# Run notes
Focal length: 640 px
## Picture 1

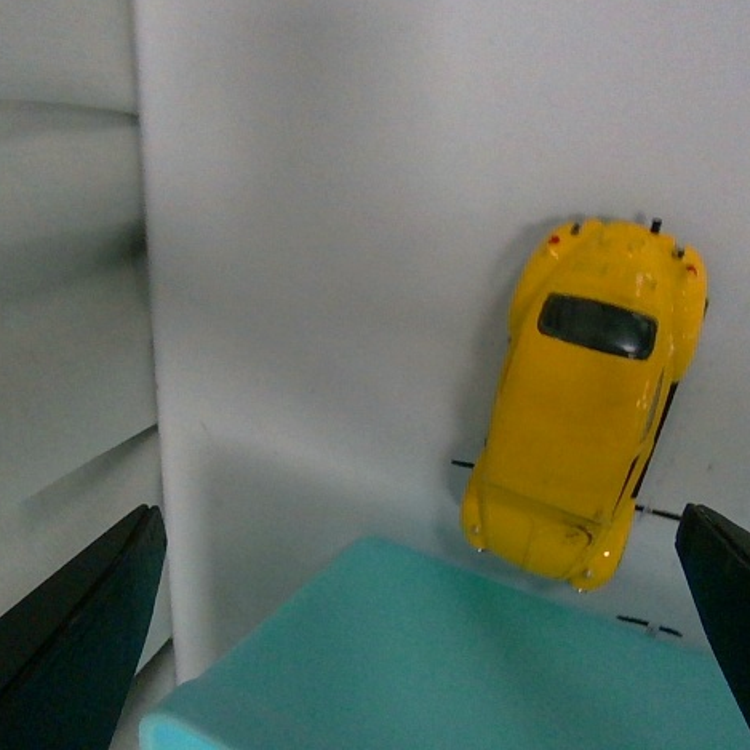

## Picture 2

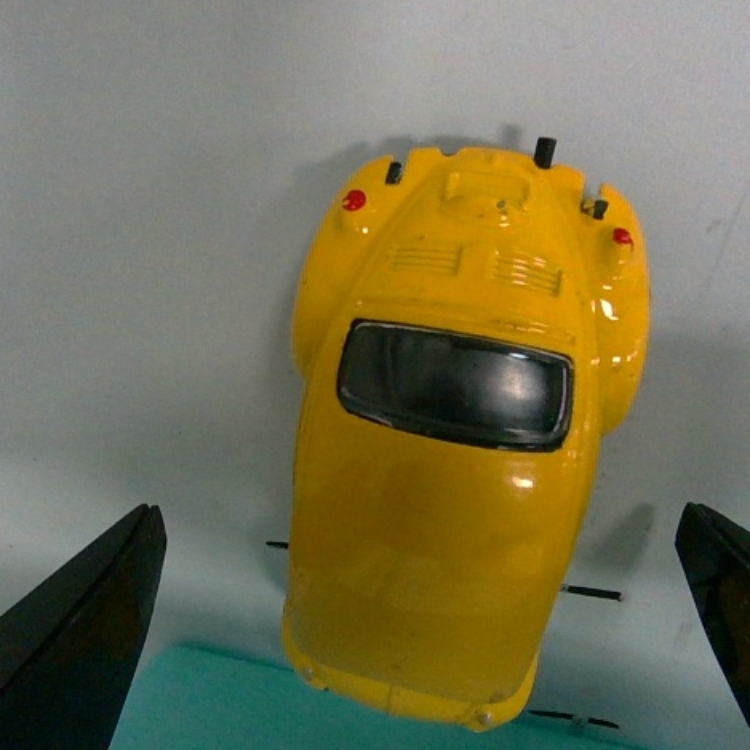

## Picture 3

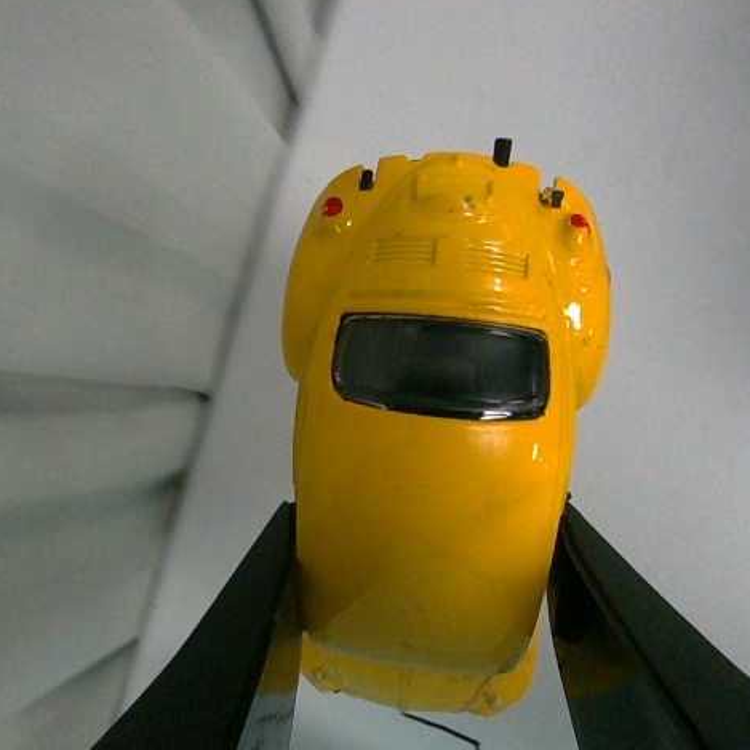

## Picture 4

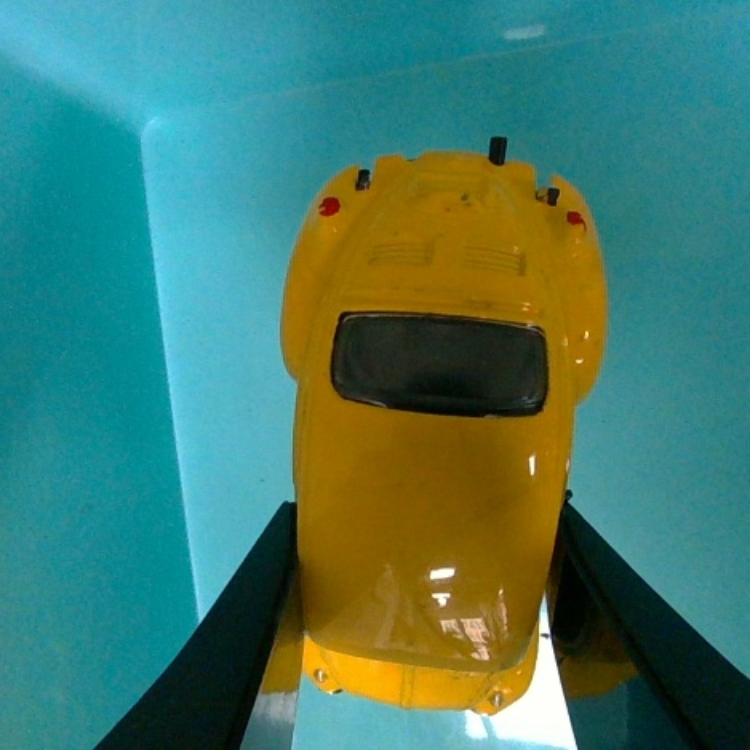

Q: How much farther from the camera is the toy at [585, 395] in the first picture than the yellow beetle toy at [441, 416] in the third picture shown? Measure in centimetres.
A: 7.6
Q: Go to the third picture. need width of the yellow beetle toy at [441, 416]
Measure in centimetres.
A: 3.6
